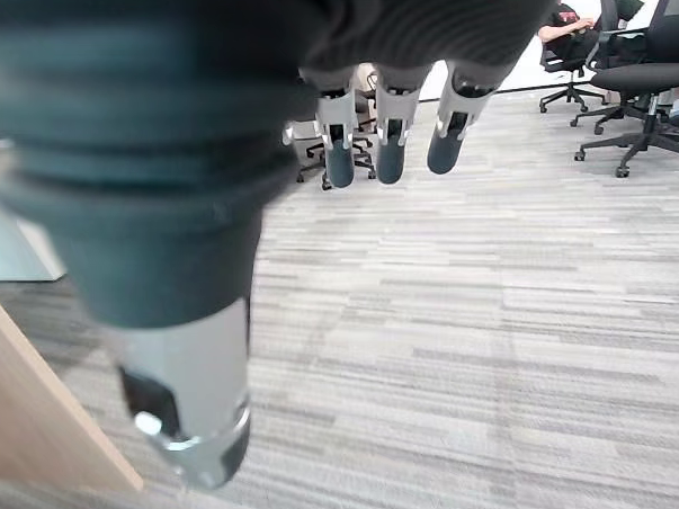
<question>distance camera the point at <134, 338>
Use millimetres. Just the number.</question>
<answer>60</answer>
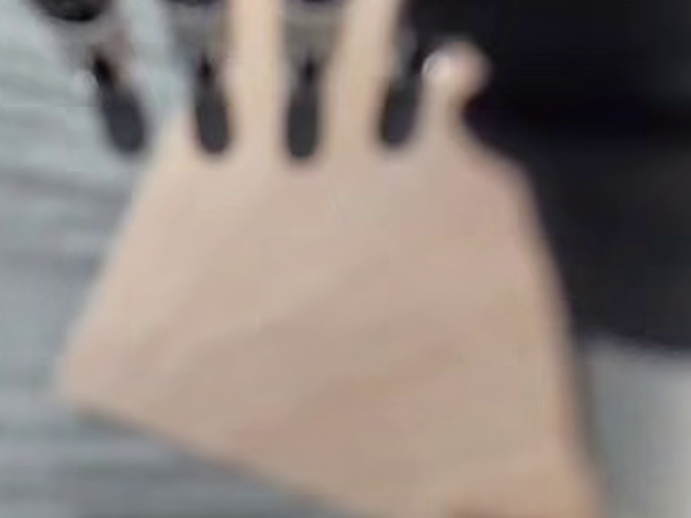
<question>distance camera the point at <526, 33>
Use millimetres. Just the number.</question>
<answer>74</answer>
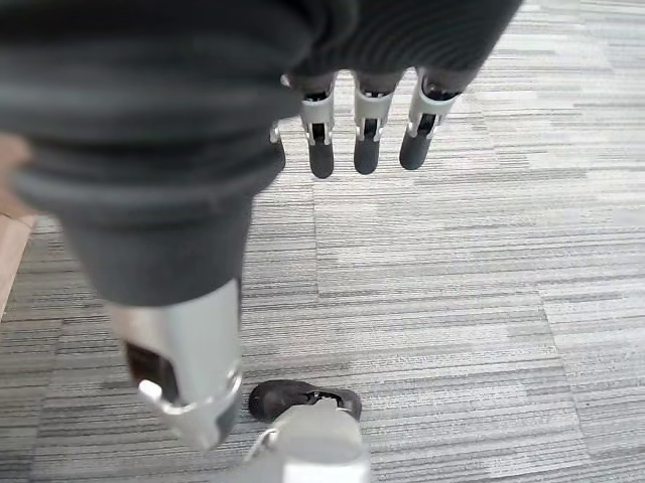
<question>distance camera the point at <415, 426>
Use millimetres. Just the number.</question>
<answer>485</answer>
